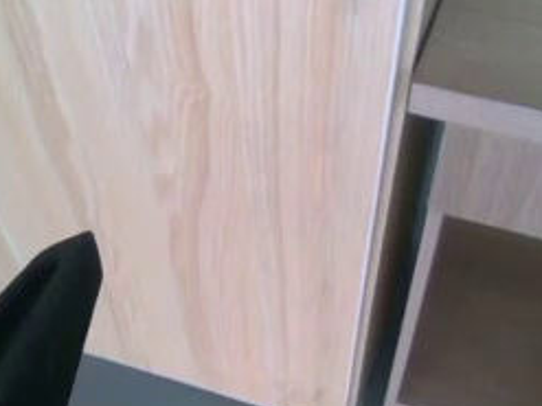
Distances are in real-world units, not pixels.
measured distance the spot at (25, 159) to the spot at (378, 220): 38 cm
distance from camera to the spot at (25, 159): 77 cm
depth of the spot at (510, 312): 107 cm
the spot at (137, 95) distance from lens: 64 cm
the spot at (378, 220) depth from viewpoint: 66 cm
